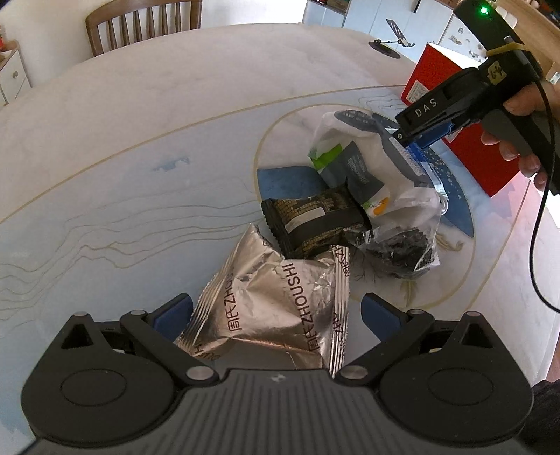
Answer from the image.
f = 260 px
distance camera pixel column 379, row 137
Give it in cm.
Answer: 16.0 cm
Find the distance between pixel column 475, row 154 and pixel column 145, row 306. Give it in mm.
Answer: 393 mm
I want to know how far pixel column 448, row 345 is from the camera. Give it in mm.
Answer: 62 mm
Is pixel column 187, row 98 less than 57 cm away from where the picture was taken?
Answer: yes
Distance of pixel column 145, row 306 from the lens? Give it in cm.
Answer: 14.7 cm
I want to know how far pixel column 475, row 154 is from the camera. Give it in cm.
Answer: 26.2 cm
